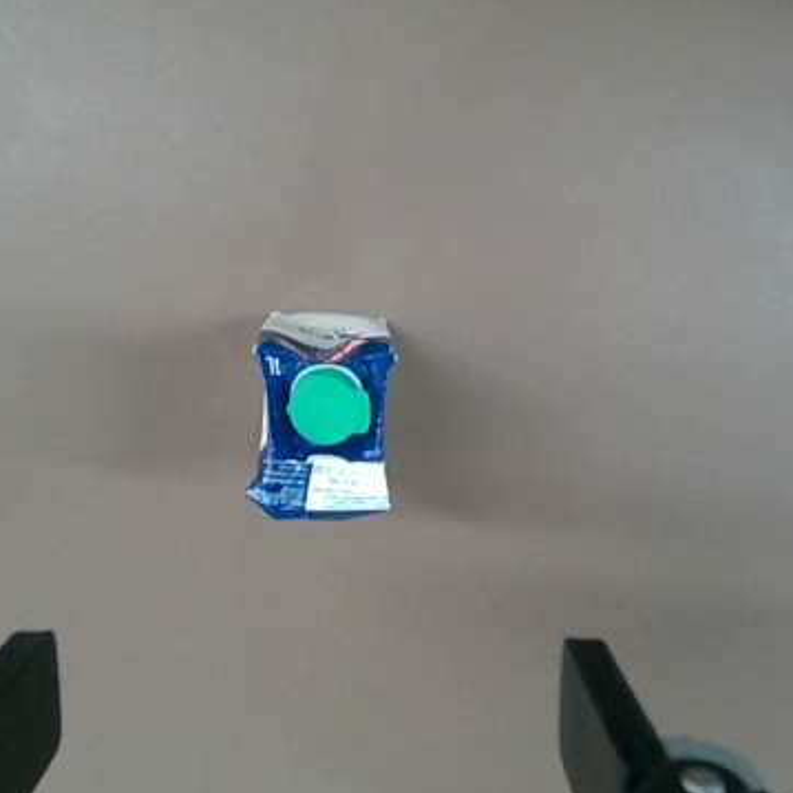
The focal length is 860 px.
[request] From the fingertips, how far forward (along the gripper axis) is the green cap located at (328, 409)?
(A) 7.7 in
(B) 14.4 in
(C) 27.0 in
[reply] A
